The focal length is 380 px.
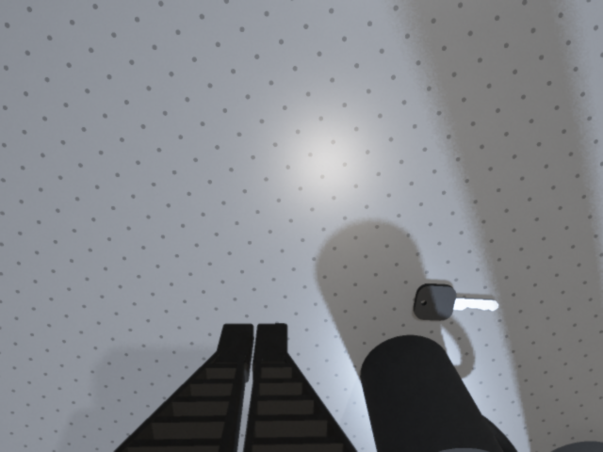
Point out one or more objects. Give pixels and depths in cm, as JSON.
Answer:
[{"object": "mug", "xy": [423, 401], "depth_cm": 21.7}, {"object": "key", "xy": [445, 302], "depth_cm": 26.1}]

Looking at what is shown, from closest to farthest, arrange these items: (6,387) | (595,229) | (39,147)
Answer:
(39,147) → (595,229) → (6,387)

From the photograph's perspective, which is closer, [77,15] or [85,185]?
[77,15]

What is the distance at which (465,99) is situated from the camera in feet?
0.72

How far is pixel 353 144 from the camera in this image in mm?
227

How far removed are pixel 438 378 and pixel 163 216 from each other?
0.20m

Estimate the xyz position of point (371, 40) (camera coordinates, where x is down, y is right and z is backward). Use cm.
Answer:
(-10.1, 3.8, -20.8)

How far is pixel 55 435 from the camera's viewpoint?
29.9 centimetres

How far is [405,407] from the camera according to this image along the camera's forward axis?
219mm

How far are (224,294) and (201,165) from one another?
0.290 feet

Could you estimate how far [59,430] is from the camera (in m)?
0.30

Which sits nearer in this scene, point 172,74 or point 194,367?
point 172,74

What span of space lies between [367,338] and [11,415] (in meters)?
0.28

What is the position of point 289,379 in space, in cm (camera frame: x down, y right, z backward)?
(3.8, -0.3, -9.3)

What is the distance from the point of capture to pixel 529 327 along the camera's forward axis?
273mm

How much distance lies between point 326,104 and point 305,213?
6.7 cm

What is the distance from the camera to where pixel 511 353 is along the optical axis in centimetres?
28.1

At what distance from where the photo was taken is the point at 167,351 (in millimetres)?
274
